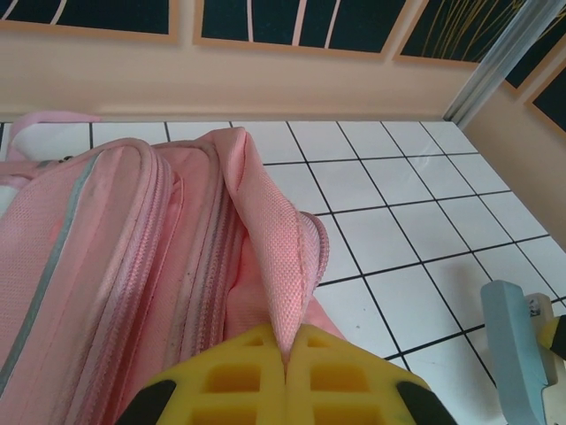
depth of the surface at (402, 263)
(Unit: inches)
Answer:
18.7 inches
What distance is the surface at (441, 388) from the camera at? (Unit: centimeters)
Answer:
38.0 centimeters
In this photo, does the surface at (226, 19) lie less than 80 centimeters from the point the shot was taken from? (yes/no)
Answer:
yes
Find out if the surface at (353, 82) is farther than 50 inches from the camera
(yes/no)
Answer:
no
